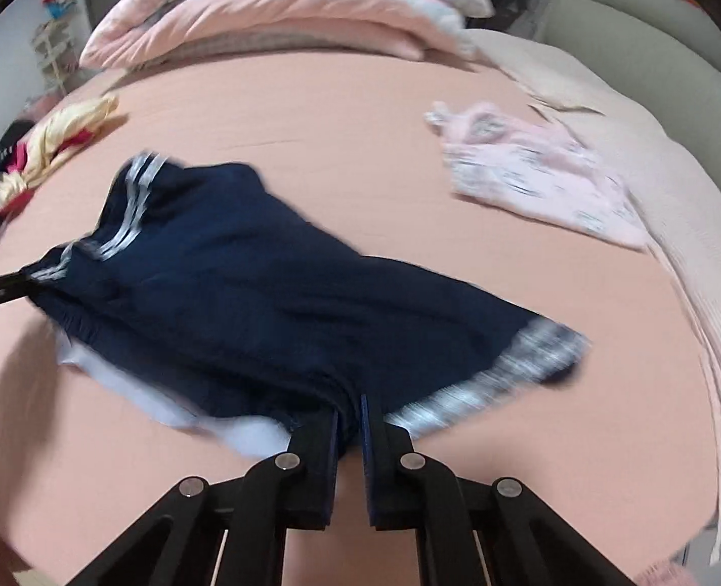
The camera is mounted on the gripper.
**In the actual world, the folded pale pink garment near <532, 185> is how far from the shorts near <253, 291>? (in m) Round it.**
Somewhere around 0.26 metres.

**I need the depth offset of the folded pale pink garment near <532, 185> relative to the shorts near <253, 291>, please. (in m) Round it.**
by 0.09 metres

**Give me the direct distance from pixel <492, 156> to pixel <200, 453>. (in m) Round it.**
0.33 metres

**Report the depth value at pixel <143, 422>. (in m) Round it.**
That's 0.13 metres.

